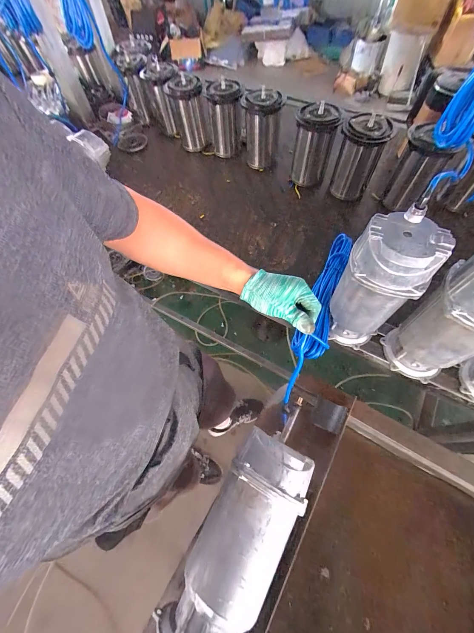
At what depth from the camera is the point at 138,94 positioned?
112.2cm

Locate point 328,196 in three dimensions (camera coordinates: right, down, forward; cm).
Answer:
(32.0, -42.1, 90.1)

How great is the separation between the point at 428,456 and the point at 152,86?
1.496 meters

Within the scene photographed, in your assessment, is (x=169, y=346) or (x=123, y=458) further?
(x=169, y=346)

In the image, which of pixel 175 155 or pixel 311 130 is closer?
pixel 311 130

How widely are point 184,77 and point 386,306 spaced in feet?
3.599

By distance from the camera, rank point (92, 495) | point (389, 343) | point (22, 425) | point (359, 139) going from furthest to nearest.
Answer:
point (359, 139), point (389, 343), point (92, 495), point (22, 425)

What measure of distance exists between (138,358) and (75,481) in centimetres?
12.6

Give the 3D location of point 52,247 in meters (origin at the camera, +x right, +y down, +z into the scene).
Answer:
(-0.145, -0.054, 0.203)

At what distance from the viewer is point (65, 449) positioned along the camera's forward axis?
0.203 metres

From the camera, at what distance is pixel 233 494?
396mm

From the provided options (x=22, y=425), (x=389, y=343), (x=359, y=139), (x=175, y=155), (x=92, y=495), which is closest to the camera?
(x=22, y=425)

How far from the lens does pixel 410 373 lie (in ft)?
1.899

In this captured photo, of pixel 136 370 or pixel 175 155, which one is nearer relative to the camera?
pixel 136 370

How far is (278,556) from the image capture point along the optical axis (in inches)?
14.84

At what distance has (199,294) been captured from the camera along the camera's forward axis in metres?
1.629

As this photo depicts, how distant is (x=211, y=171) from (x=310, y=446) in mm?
1066

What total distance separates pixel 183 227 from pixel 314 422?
0.466m

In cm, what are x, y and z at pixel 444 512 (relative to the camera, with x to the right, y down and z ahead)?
(44.6, 42.1, 55.3)

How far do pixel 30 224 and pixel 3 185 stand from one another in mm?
28

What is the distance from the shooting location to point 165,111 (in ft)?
3.435

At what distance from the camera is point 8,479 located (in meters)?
0.170

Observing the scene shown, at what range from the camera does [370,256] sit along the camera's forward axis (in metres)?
0.409
